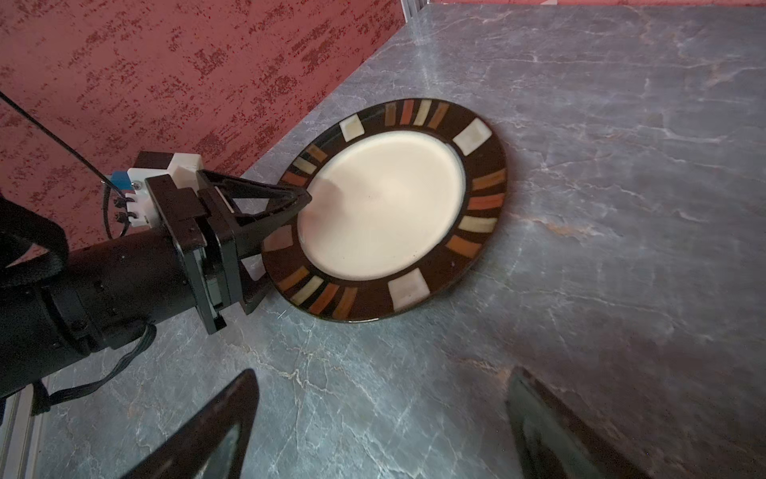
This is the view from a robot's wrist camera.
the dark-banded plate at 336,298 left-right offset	left 3 cm
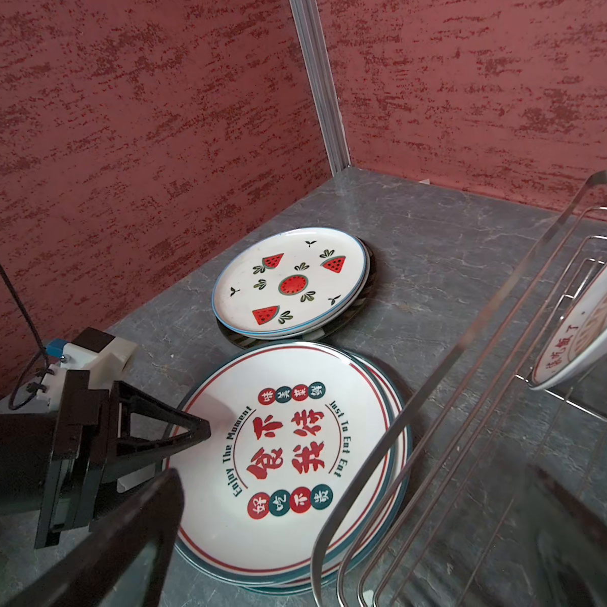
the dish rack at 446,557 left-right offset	right 7 cm
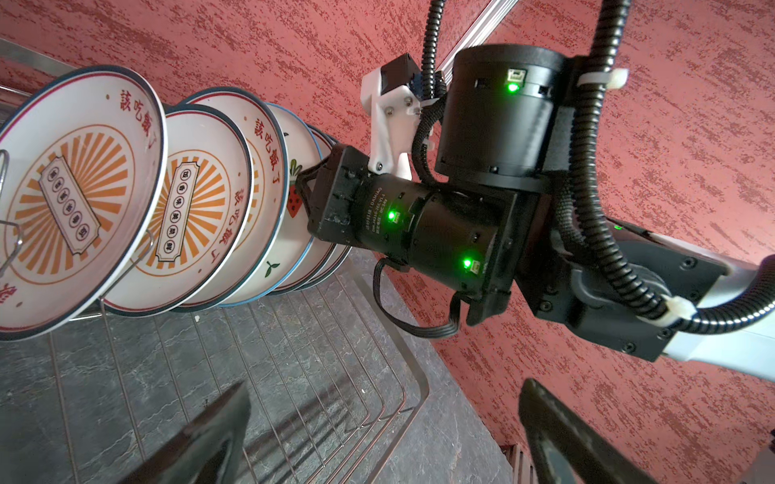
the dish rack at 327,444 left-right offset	left 6 cm
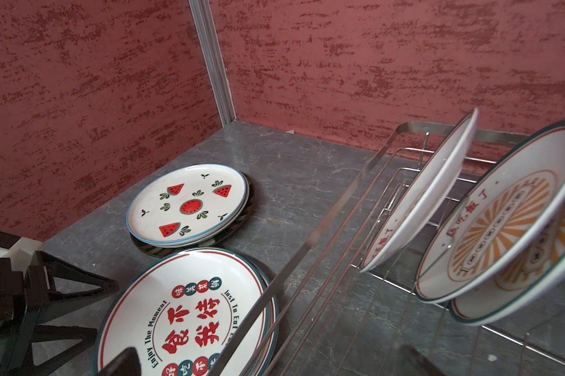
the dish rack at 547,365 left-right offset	right 26 cm
